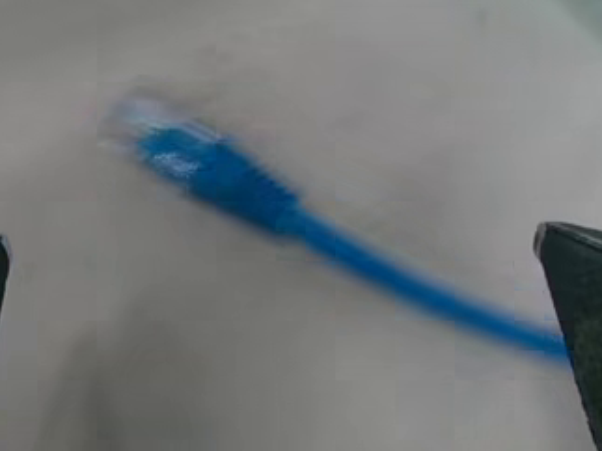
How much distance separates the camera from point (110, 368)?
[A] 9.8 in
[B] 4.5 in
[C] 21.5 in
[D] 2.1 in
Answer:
B
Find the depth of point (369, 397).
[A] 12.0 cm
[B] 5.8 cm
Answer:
A
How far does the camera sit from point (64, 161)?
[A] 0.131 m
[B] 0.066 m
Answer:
A
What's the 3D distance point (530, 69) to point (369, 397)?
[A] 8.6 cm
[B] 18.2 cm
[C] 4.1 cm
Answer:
A
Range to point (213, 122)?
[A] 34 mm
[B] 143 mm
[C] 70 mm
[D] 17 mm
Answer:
B
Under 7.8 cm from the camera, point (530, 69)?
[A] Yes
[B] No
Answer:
B
